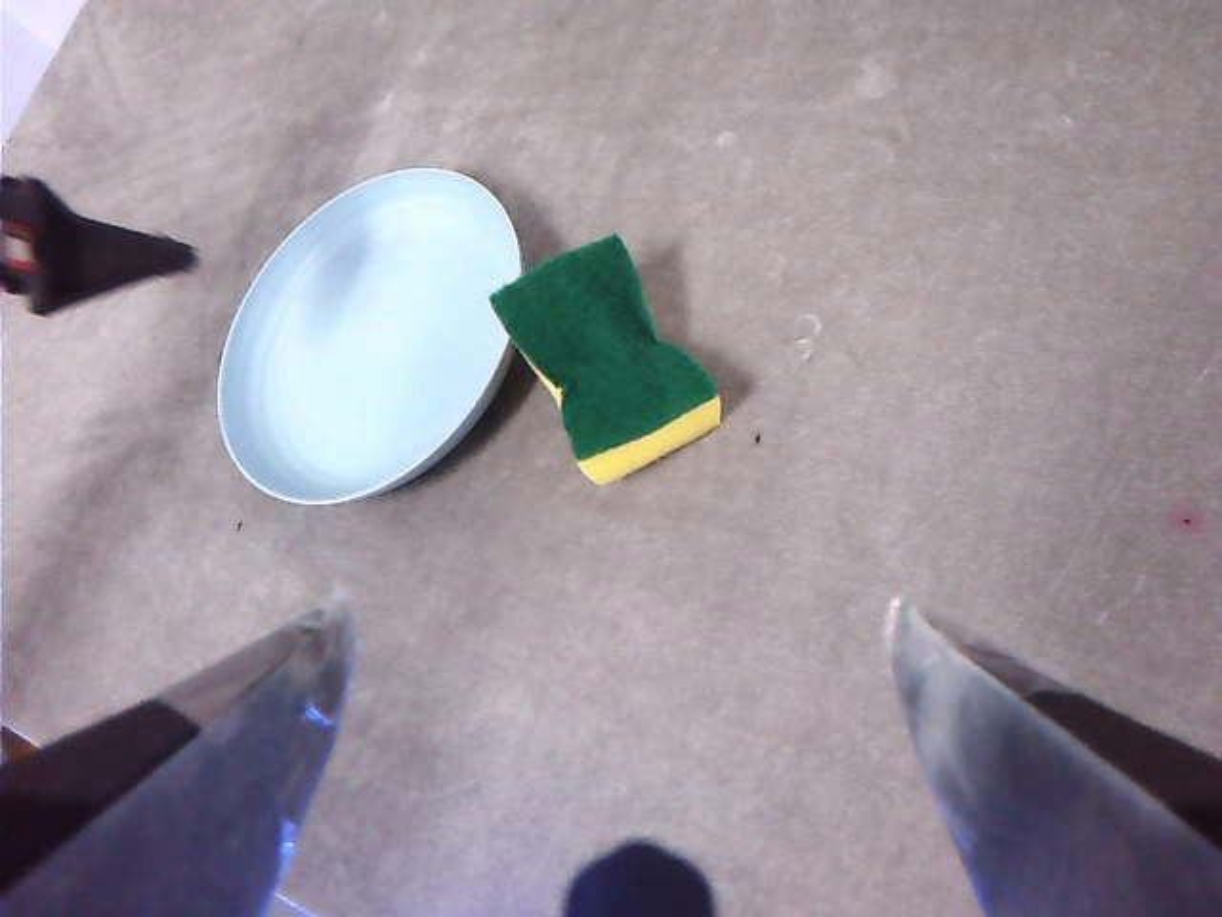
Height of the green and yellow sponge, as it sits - 0.055 m.
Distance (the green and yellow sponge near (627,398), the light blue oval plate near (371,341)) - 0.189 m.
